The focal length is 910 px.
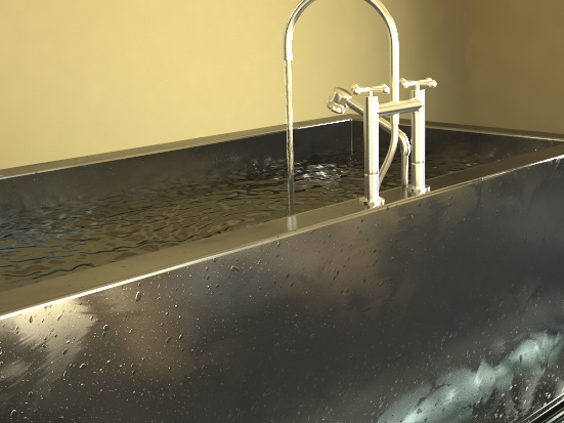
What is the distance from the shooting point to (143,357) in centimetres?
151

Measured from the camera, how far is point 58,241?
2147mm

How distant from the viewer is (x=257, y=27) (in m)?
6.07

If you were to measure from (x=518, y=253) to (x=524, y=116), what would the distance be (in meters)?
5.47

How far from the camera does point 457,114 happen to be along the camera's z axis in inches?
309

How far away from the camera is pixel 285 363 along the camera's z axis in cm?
175

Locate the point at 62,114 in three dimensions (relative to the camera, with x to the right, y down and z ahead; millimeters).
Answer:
(-1228, -549, 5147)

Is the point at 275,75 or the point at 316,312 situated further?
the point at 275,75

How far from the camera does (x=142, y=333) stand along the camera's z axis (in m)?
1.50

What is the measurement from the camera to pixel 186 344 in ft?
5.14

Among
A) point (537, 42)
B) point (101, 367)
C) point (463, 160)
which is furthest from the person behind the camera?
point (537, 42)

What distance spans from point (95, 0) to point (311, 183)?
295 cm

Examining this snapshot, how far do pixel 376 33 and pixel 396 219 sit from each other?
17.1 ft

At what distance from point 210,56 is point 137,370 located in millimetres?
4506

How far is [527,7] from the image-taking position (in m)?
7.29

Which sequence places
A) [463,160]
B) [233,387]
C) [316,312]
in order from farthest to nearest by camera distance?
[463,160] → [316,312] → [233,387]

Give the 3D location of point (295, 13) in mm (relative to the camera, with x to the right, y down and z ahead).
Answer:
(29, -433, 1967)

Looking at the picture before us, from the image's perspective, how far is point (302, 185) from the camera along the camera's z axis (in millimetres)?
2684

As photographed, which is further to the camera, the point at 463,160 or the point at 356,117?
the point at 356,117

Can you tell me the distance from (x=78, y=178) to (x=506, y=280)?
46.1 inches

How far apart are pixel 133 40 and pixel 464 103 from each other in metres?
3.53

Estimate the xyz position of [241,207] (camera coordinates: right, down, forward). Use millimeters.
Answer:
(-109, -12, 2441)

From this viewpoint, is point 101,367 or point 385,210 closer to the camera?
point 101,367
